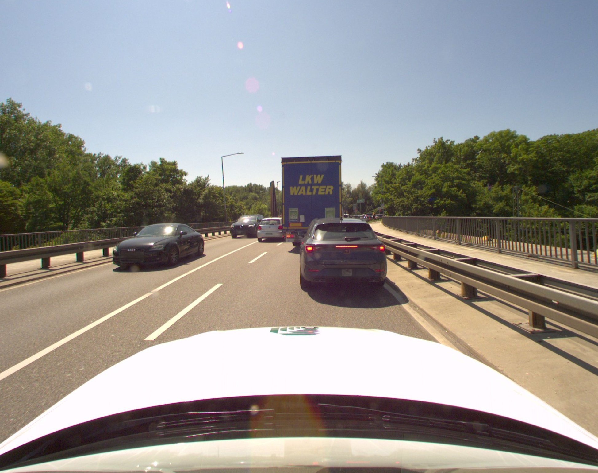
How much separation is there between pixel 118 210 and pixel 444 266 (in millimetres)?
35274

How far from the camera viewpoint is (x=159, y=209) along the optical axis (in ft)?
97.9

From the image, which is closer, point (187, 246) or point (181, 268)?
point (181, 268)

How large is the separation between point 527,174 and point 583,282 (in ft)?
212

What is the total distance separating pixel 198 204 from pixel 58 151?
4430 centimetres

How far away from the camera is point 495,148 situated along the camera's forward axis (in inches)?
2263

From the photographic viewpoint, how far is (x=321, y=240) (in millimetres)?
5533

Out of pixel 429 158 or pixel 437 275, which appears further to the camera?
pixel 429 158

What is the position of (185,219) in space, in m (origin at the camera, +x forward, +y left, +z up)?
(31.68, 12.28, 1.86)

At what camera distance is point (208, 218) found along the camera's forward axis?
32.6 meters

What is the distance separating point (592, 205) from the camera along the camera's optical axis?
49.9 metres

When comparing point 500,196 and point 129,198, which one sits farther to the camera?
point 500,196

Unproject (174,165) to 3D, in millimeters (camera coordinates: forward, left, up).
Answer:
(34754, 15005, 8384)

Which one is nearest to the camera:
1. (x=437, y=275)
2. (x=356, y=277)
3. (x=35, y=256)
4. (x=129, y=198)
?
(x=356, y=277)

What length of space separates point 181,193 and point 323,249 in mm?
29852

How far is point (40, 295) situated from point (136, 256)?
307 centimetres

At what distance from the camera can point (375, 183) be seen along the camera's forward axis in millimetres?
60482

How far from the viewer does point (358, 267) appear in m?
5.44

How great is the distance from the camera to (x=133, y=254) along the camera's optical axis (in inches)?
356

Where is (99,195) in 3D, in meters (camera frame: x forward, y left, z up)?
(38.83, 26.77, 5.46)

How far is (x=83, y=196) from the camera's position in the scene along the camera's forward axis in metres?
37.9

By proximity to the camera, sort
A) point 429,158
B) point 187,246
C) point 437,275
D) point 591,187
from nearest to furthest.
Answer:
point 437,275
point 187,246
point 591,187
point 429,158

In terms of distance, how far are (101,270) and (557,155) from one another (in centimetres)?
7587
